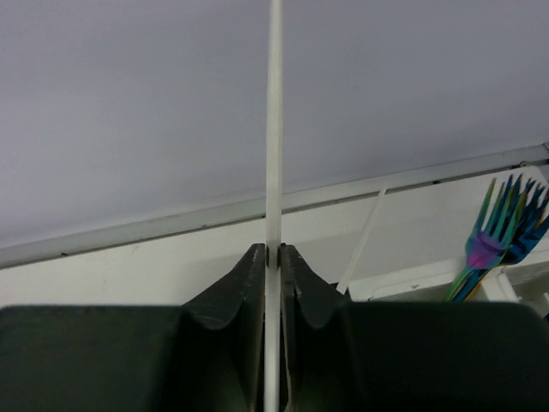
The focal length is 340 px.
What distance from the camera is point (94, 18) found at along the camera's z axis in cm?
21.1

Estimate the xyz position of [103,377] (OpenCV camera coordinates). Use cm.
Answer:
(-1.5, 1.5, 3.0)

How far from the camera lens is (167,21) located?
22.1 centimetres

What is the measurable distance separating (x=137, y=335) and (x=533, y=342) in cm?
3.7

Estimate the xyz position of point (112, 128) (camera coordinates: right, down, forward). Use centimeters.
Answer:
(-14.2, -6.8, 29.4)

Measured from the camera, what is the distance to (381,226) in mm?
386

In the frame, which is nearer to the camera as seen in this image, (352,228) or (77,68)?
(77,68)

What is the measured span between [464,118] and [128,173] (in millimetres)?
359

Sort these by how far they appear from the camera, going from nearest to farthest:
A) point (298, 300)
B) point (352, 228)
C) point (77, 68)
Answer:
point (298, 300), point (77, 68), point (352, 228)

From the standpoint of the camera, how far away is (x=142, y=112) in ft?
0.93

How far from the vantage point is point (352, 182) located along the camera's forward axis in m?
0.43

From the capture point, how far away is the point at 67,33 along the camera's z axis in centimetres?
21.7

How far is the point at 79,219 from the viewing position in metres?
0.41

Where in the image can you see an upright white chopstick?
(274, 128)

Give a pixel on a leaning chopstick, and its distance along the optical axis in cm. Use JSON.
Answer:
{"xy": [356, 253], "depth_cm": 36.9}

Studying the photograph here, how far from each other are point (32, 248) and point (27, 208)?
81 millimetres

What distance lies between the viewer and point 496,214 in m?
0.20

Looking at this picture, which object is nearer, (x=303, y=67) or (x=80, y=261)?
(x=303, y=67)

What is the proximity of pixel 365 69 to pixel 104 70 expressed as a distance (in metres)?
0.20
